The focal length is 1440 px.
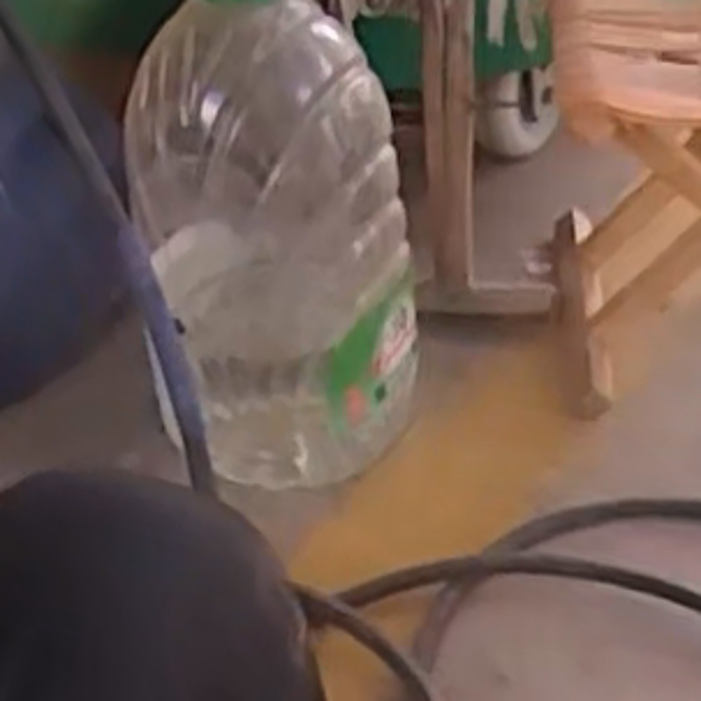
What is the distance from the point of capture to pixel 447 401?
3.965 feet

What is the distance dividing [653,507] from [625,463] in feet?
0.227

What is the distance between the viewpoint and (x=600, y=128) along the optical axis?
3.467ft

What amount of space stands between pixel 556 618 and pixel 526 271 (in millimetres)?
463

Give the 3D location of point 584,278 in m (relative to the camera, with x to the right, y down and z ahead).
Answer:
(0.212, -0.066, 1.326)

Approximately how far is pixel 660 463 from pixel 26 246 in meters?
0.546

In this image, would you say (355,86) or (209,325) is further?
(209,325)

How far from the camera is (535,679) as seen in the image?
980mm

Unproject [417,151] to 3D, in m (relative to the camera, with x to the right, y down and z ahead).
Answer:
(0.064, -0.189, 1.367)

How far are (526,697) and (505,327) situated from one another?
0.408 metres

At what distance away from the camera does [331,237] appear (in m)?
1.195

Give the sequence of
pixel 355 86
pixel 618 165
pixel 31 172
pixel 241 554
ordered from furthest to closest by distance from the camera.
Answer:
pixel 618 165 > pixel 31 172 > pixel 355 86 > pixel 241 554

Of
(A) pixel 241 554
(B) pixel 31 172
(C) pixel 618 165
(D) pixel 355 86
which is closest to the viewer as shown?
(A) pixel 241 554

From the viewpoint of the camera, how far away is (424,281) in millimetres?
1280

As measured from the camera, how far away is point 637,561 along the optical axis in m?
1.038

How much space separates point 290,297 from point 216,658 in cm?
76.6

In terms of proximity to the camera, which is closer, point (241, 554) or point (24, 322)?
point (241, 554)

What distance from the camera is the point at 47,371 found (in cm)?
123.6

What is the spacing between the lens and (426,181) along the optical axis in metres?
1.368

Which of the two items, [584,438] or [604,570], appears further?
[584,438]

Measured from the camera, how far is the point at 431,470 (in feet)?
3.933

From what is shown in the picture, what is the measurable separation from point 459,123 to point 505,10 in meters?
0.114

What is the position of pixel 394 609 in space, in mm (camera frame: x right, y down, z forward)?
(30, 178, 1024)
